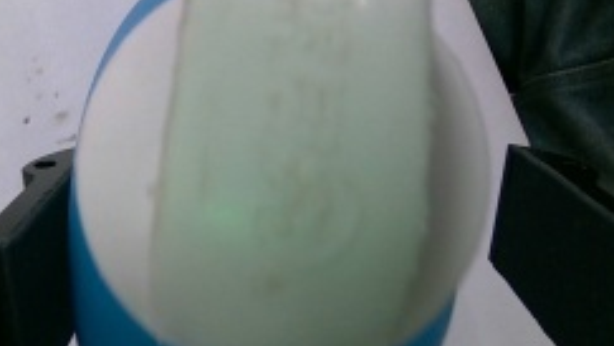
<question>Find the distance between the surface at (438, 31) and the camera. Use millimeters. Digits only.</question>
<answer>244</answer>
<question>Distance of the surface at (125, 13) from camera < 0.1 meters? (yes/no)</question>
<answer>no</answer>
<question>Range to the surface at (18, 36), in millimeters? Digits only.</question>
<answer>225</answer>
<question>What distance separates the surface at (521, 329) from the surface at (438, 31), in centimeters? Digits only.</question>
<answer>13.0</answer>
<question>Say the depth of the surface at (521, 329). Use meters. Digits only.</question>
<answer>0.236</answer>
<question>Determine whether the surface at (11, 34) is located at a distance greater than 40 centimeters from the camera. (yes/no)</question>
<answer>no</answer>
